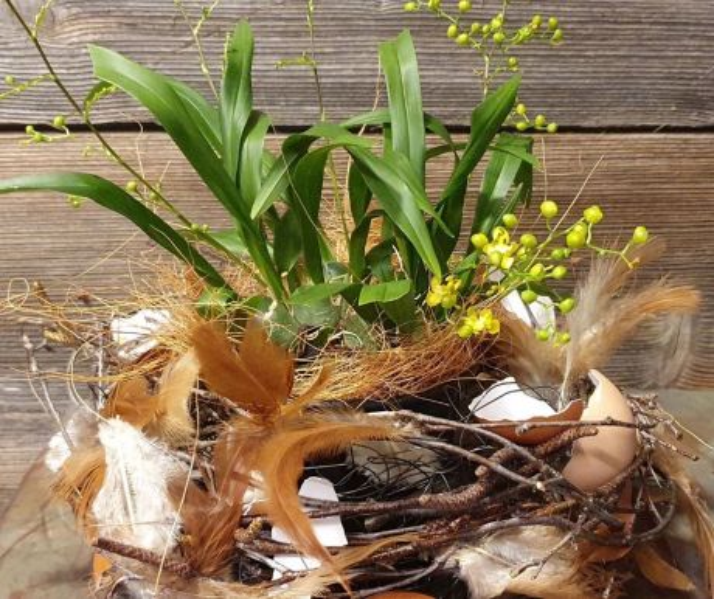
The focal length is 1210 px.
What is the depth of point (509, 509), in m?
0.549
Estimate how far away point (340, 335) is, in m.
0.594
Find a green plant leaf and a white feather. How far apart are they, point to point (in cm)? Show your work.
Green plant leaf: at (190, 146), depth ~ 54.2 cm
White feather: at (135, 489), depth ~ 54.1 cm
Offset in the image plane ~ 15.5 cm
Depth offset = 54.2 - 54.1 = 0.1 cm
Total distance = sqrt(offset in the image plane**2 + depth offset**2) = sqrt(15.5**2 + 0.1**2) = 15.5 cm
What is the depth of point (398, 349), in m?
0.568
